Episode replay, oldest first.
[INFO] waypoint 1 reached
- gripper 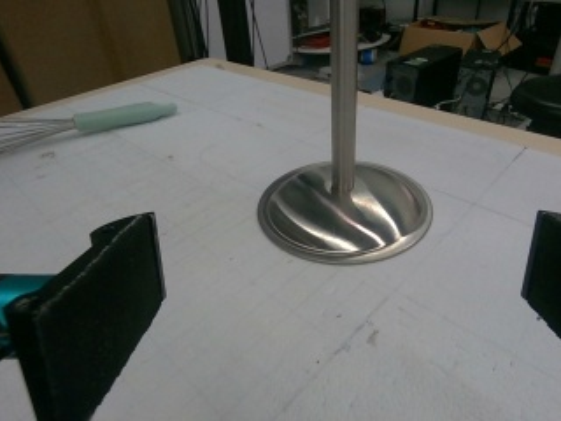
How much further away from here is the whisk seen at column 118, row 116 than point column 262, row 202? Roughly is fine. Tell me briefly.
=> Around 7in deeper.
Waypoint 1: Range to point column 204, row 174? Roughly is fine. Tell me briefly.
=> Roughly 15in from the viewpoint.
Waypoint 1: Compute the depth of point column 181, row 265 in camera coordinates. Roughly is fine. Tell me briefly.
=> The depth is 11in.
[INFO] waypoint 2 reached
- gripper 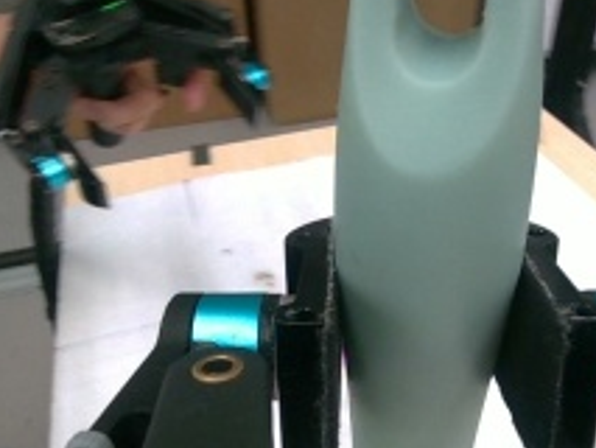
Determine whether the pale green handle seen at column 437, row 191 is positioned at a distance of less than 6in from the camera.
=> Yes
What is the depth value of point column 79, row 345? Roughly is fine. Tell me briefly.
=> About 19in from the camera.
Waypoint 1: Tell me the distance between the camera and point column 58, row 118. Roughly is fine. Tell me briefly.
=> Its depth is about 22in.
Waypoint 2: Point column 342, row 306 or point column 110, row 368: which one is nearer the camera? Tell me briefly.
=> The nearer one is point column 342, row 306.
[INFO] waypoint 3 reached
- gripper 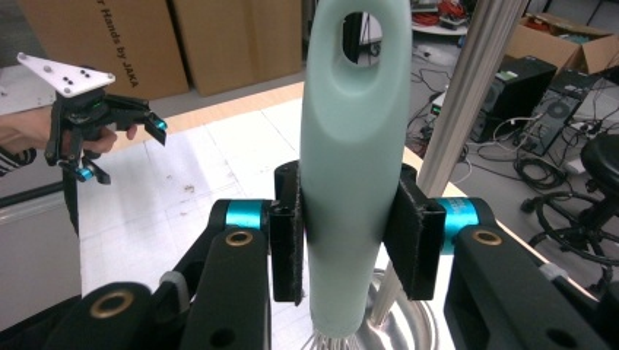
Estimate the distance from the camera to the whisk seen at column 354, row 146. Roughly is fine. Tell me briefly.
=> Its depth is about 3in.
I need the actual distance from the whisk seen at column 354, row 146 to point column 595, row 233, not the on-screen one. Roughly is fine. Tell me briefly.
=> My estimate is 59in.
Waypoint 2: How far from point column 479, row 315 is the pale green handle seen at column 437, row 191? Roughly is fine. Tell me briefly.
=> Around 1in.
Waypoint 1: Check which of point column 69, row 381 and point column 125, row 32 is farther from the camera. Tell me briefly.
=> The more distant is point column 125, row 32.
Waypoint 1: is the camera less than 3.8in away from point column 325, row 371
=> No
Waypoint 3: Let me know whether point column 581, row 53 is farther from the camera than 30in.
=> Yes
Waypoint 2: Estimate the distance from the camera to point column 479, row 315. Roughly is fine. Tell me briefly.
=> Roughly 3in from the viewpoint.
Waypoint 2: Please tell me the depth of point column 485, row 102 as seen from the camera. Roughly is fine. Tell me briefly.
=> About 3in.
